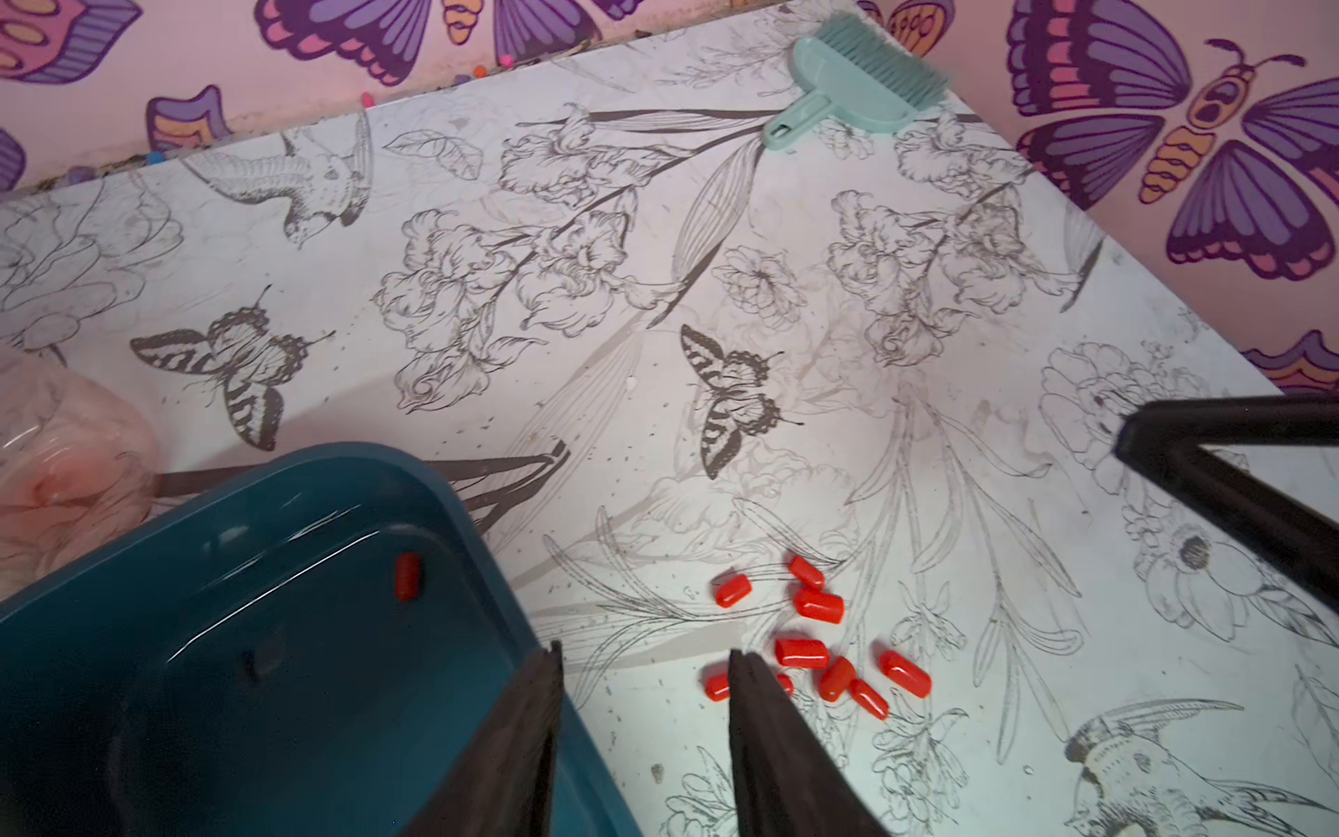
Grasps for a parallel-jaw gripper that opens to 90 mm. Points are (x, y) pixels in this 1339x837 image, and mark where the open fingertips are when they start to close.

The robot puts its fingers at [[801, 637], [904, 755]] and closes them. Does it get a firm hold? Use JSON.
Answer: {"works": false, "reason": "blocked"}

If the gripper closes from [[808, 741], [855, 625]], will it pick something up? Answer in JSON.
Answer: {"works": true}

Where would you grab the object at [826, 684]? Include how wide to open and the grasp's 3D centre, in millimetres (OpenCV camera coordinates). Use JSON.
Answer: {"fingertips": [[807, 746], [863, 627]], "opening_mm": 58, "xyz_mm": [89, 119, 219]}

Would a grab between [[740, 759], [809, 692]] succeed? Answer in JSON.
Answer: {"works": false, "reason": "misses"}

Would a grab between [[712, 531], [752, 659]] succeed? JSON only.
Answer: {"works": false, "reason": "slips"}

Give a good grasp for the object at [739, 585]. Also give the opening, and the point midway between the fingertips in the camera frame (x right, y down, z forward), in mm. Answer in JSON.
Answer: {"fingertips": [[704, 612], [759, 575]], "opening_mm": 33, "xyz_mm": [42, 83, 230]}

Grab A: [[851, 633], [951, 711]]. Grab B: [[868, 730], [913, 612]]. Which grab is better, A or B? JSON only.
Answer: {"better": "A", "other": "blocked"}

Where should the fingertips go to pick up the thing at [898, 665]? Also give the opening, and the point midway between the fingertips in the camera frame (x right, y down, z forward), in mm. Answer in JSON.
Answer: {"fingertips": [[866, 637], [935, 709]], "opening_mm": 41, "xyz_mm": [122, 117, 224]}

